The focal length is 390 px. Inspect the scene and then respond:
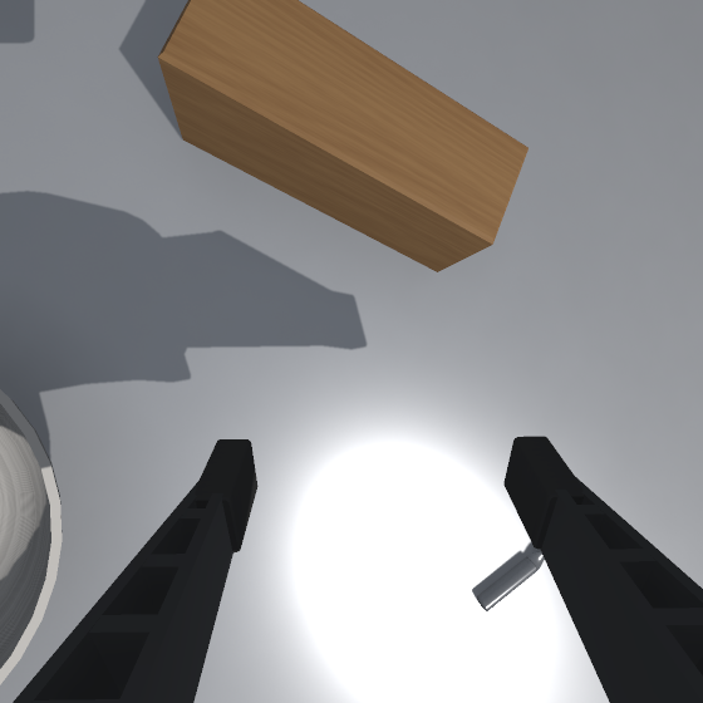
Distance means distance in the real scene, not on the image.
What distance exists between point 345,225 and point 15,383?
157 mm

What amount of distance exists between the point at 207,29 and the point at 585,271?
219mm

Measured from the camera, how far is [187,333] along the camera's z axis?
173mm

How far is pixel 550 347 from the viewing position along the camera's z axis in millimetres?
221

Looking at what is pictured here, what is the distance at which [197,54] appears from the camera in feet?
0.423

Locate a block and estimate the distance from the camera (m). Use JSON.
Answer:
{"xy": [339, 127], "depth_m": 0.140}

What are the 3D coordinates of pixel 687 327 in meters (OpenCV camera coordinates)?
(0.213, -0.016, 0.247)

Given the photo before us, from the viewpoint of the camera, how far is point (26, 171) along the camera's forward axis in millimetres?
160

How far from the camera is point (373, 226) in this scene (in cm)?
18.2

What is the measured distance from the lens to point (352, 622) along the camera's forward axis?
0.187 meters

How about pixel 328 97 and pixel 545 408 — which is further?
pixel 545 408

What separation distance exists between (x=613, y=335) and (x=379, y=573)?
19.0 centimetres

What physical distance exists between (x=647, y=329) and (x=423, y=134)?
0.191 m

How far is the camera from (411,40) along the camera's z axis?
0.205 metres

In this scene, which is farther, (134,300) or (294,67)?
(134,300)

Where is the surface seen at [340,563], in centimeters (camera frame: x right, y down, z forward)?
(-0.5, 10.2, 18.7)

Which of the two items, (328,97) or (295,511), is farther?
(295,511)

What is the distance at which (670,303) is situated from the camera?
24.4 cm
